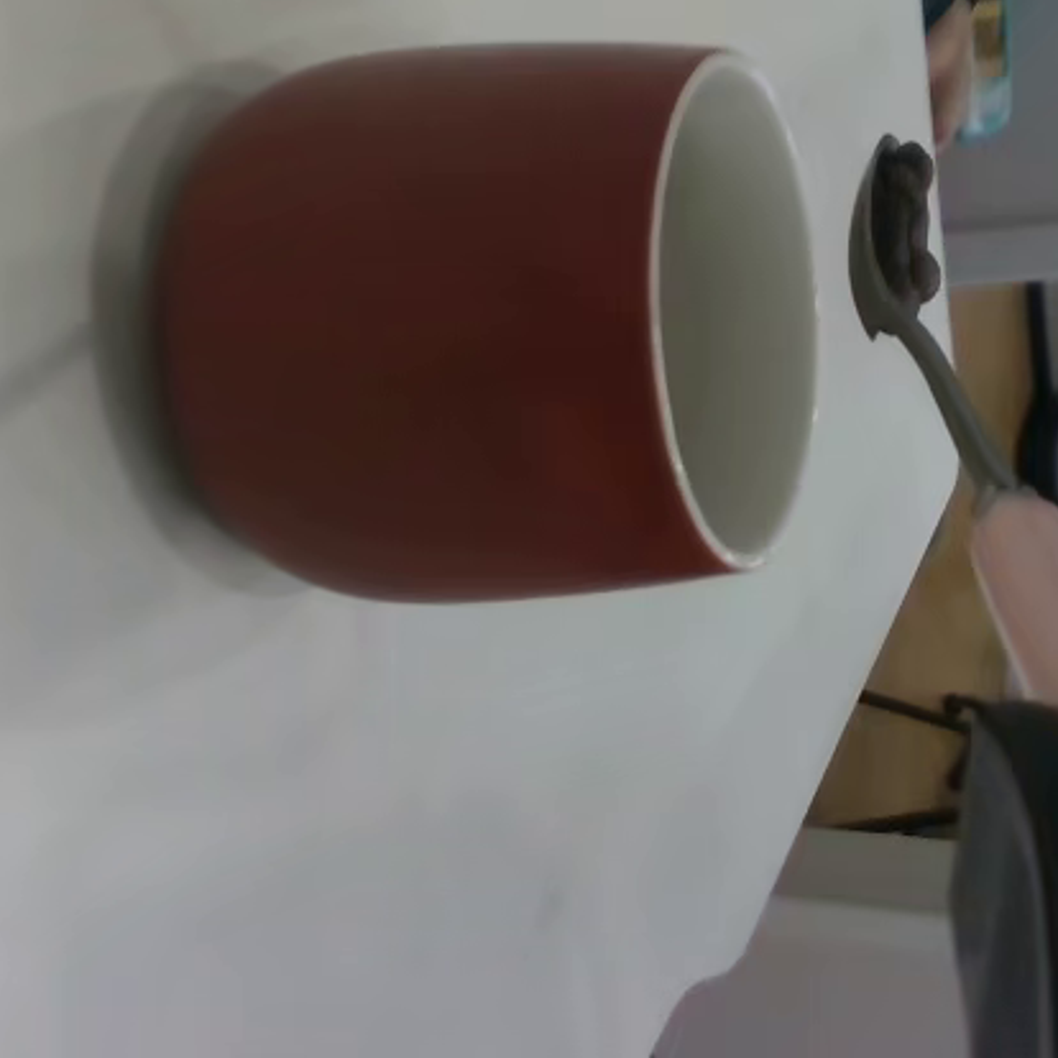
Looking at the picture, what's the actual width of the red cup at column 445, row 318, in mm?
Looks like 113 mm.
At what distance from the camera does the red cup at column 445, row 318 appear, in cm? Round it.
That's 22 cm.
